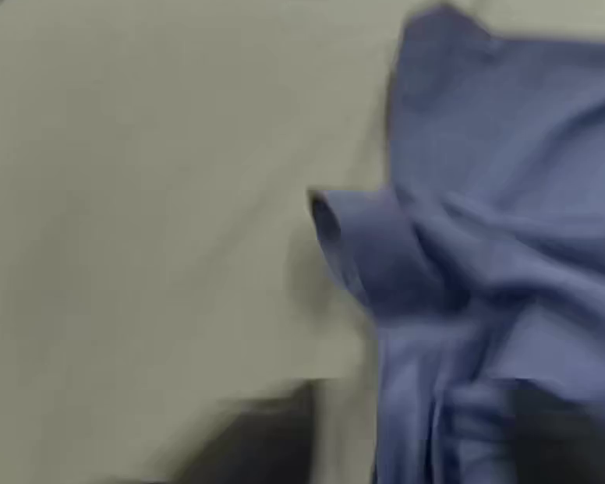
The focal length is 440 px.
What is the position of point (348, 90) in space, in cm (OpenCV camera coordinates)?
(2.9, -10.1, 28.4)

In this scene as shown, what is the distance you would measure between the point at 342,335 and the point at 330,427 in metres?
0.04

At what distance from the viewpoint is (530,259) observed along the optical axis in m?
0.17

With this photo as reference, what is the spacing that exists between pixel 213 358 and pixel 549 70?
0.28 m

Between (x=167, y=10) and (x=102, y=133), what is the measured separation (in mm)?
205

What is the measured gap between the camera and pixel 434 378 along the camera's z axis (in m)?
0.15

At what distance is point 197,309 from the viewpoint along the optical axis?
8.09 inches

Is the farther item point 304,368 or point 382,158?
point 382,158

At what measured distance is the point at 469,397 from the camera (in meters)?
0.14

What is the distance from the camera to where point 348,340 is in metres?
0.18

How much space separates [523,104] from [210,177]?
19.7cm

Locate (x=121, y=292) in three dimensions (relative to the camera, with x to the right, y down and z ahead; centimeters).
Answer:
(-9.4, 2.7, 21.9)

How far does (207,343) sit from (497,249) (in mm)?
132

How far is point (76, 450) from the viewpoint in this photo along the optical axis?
17.2 cm

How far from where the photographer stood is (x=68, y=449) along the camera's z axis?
173mm

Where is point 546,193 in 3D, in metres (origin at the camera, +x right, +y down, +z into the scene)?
(0.122, -0.023, 0.199)

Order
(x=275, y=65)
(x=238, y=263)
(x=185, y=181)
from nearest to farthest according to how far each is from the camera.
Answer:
(x=238, y=263) < (x=185, y=181) < (x=275, y=65)

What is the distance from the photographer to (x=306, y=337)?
18.8 cm

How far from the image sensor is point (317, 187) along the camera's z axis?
0.776 ft

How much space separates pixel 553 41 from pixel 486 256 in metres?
0.22

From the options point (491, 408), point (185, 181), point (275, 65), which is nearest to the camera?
point (491, 408)

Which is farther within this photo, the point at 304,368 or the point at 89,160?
the point at 89,160
